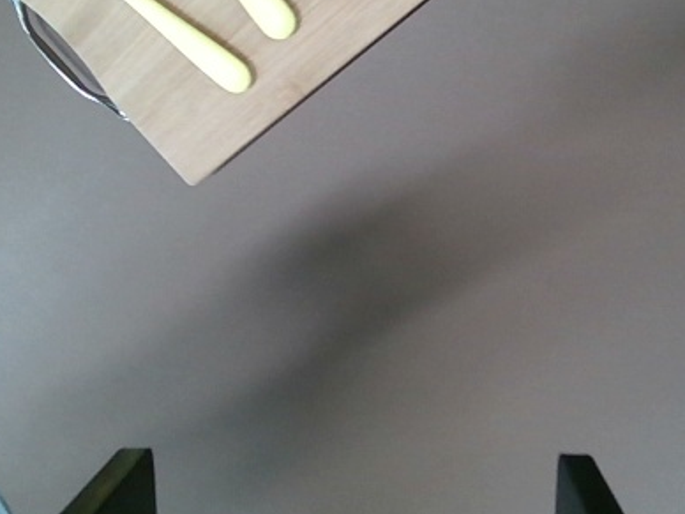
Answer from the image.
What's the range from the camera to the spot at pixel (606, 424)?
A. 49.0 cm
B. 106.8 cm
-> A
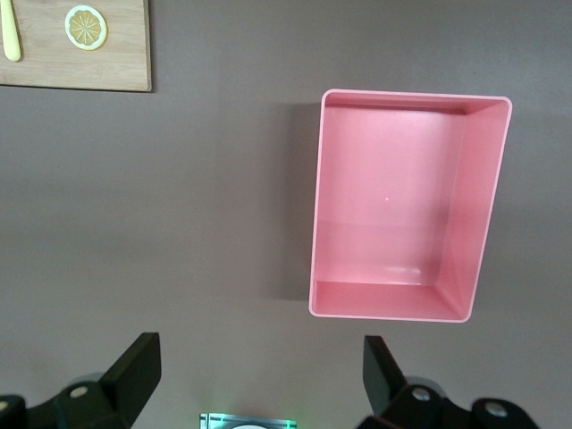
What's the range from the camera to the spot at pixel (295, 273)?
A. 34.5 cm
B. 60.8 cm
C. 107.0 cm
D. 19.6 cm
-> B
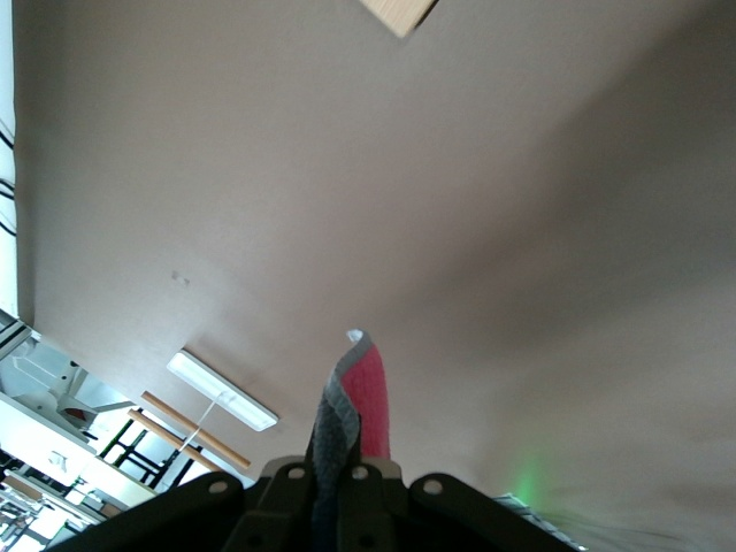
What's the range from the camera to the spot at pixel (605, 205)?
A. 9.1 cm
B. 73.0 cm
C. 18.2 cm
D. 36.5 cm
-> D
